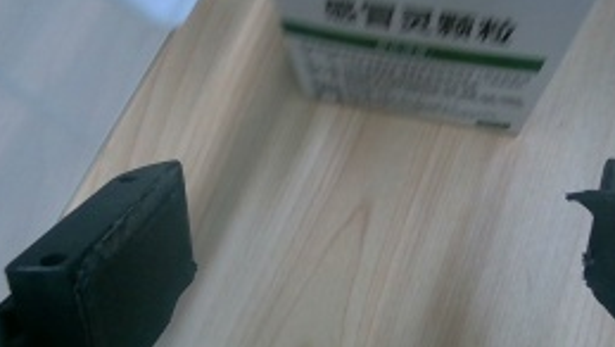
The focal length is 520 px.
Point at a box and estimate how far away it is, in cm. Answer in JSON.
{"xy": [435, 5], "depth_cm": 11.8}
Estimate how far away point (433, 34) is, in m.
0.128
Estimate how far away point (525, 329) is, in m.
0.157
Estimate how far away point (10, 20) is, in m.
0.204
